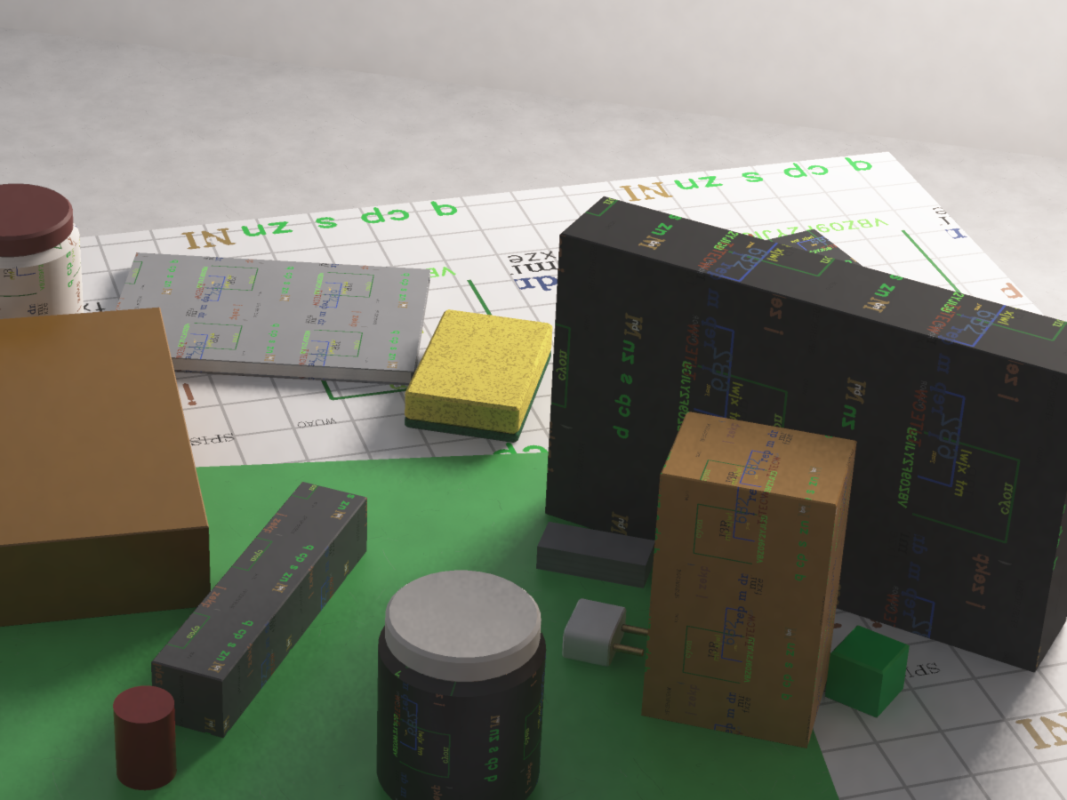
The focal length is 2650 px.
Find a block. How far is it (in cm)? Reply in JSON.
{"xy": [867, 671], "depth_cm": 142.4}
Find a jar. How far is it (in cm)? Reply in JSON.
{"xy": [460, 690], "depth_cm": 129.8}
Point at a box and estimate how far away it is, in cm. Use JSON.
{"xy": [746, 577], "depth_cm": 136.4}
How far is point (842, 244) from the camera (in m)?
1.91
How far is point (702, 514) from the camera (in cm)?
135.2
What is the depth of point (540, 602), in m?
1.51
